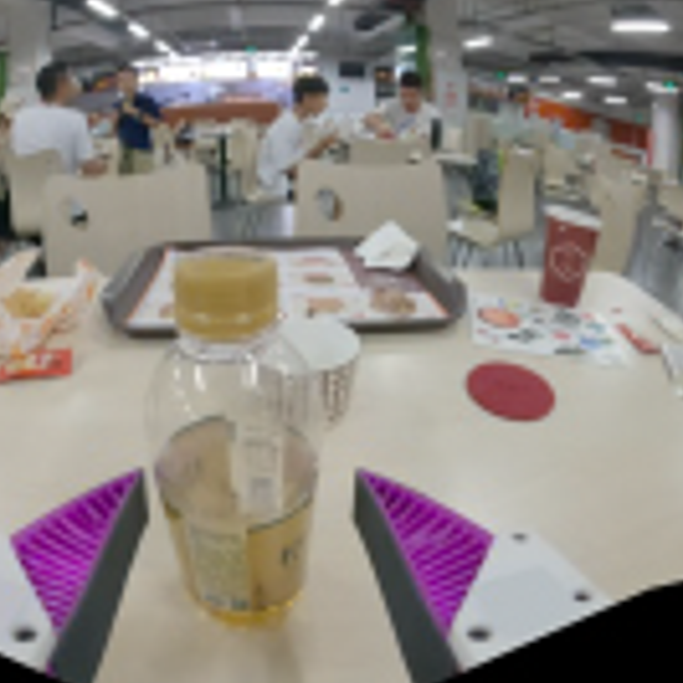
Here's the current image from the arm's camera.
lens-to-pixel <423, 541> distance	10.6 cm
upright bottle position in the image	<238, 459>
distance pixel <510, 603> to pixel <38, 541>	10.8 cm
